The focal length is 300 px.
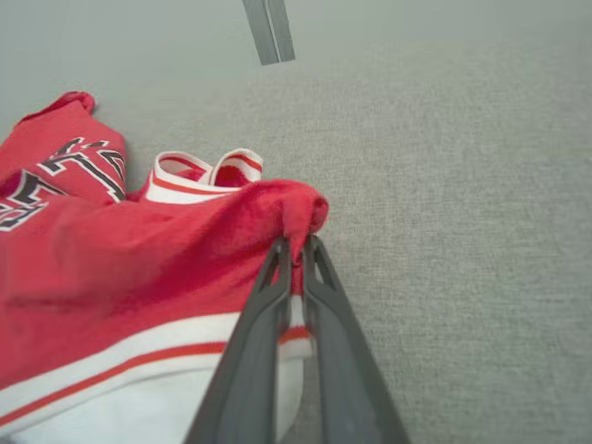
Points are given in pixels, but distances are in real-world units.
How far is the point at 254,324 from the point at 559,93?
240 millimetres

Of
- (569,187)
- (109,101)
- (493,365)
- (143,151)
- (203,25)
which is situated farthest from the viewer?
(203,25)

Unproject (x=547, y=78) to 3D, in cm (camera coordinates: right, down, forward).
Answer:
(17.2, -9.8, 20.7)

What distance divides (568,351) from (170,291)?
0.14m

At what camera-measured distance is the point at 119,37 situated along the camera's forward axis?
0.63m

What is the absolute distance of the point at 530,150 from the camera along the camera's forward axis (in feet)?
0.54

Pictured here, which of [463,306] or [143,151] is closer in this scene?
[463,306]

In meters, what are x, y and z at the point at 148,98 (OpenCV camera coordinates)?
(-0.168, -0.142, 0.343)

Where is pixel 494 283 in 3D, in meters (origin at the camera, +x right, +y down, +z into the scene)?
(0.080, 0.025, 0.124)

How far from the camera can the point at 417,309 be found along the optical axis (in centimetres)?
12.5

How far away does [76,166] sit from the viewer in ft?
0.55

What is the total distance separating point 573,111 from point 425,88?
0.09 meters

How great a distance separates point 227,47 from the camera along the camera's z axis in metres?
0.62

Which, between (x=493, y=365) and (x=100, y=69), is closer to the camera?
(x=493, y=365)

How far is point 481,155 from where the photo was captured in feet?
0.55

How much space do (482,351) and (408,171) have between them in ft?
0.32

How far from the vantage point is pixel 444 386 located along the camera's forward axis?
0.11 metres

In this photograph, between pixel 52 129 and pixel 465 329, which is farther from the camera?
pixel 52 129

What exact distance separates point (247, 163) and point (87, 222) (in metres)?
0.08

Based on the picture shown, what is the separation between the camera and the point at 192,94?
0.32 metres

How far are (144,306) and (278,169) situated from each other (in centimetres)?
11.5

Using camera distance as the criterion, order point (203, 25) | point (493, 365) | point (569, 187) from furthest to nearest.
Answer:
point (203, 25)
point (569, 187)
point (493, 365)

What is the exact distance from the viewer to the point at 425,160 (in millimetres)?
175
